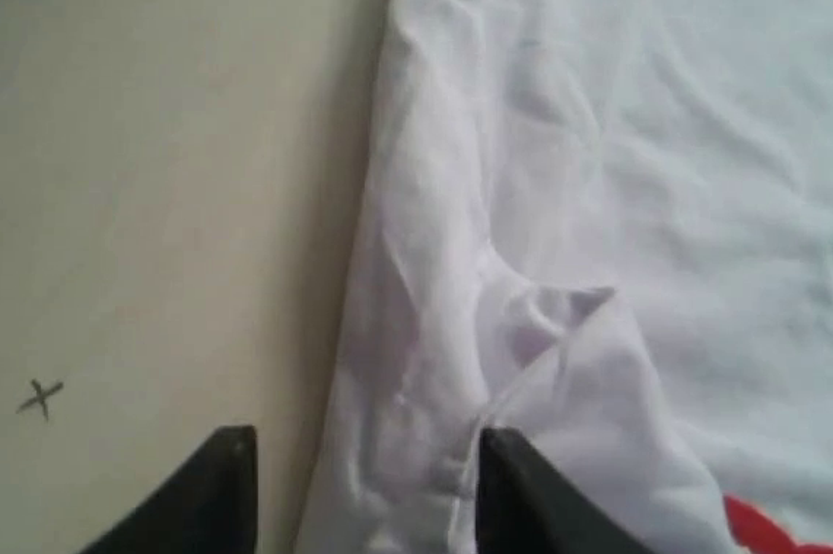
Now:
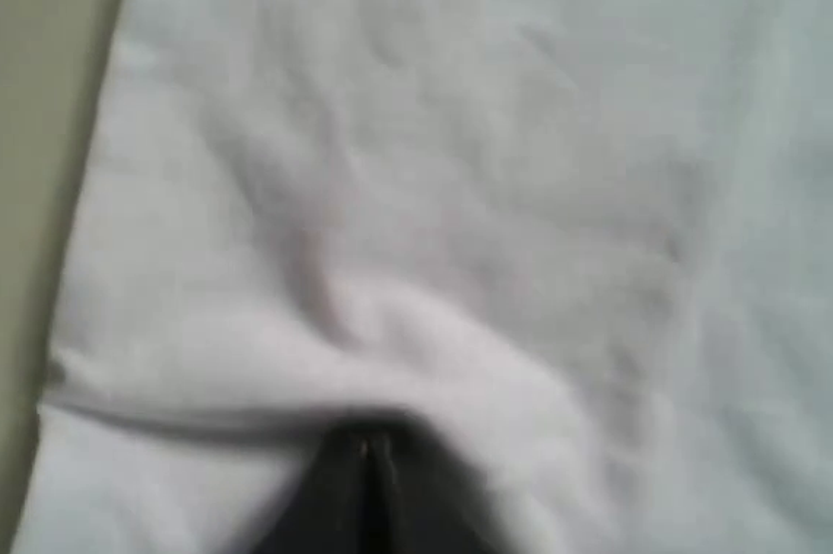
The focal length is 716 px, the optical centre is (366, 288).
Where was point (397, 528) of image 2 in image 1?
on the gripper
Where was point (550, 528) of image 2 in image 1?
[483, 211]
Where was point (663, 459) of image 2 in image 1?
[539, 187]
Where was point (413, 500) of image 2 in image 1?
on the gripper
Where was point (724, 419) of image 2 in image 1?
[568, 172]
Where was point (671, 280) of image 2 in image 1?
[536, 102]
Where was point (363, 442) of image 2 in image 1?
on the gripper
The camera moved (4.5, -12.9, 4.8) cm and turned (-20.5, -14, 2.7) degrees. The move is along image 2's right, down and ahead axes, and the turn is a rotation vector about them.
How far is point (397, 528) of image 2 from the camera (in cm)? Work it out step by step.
Same point in image 1: it moves with the camera, so can't triangulate
Depth ≈ 8.4 cm
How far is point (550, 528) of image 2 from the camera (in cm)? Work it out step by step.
Same point in image 1: (483, 211)
Lens distortion: small
With the camera's turn undone = (483, 211) rotated by (20.5, 14, -2.7) degrees = (691, -103)
Parallax in y = -103 - 528 = -631 px
Pixels from centre = -103 - 288 = -391 px
Depth = (focal length * move down - pixels from centre * move ahead) / parallax = (716 * (-12.9) - (-391) * 4.8) / (-631) = (-9236.4 - (-1876.8)) / (-631) = -7359.6 / (-631) = 11.7 cm
